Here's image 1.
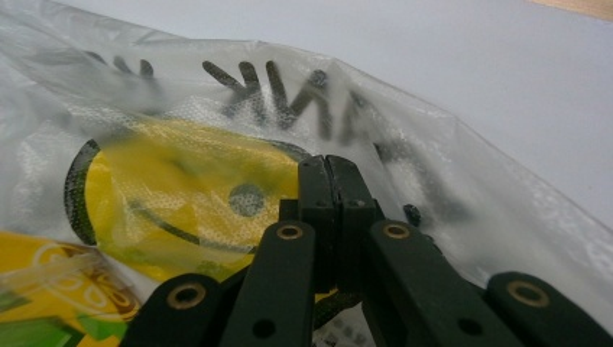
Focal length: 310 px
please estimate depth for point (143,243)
103mm
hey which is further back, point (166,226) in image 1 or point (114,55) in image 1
Point (114,55) in image 1
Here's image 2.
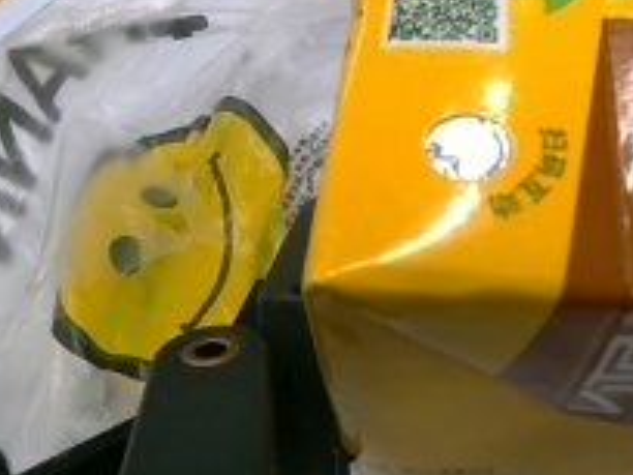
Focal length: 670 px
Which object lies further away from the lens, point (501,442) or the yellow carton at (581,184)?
Point (501,442)
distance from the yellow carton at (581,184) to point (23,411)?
192mm
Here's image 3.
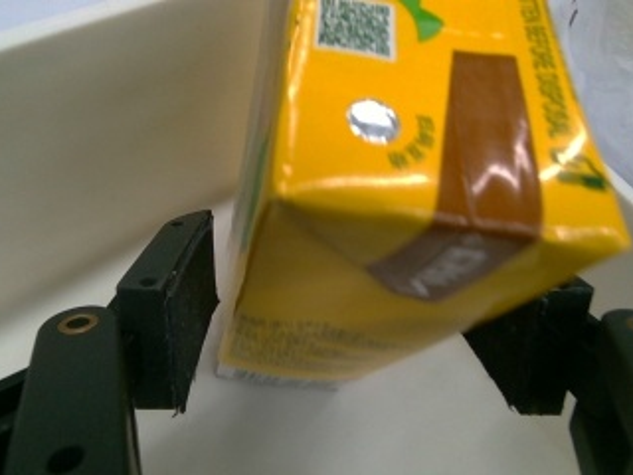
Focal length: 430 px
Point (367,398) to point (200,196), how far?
89mm
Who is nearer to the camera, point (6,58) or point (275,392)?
Point (6,58)
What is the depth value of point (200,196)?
150mm
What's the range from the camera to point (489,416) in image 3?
149mm
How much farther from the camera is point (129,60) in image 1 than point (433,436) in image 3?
29mm
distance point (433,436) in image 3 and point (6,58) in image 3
152mm
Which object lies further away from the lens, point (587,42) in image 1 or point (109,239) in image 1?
Point (587,42) in image 1
